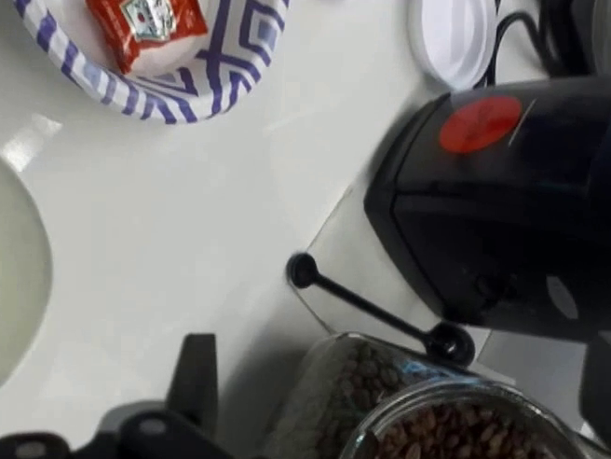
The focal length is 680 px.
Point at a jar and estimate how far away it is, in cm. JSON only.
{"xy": [458, 442], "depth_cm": 39.2}
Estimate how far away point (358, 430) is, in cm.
30.8
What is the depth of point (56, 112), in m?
0.310
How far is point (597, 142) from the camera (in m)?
0.358
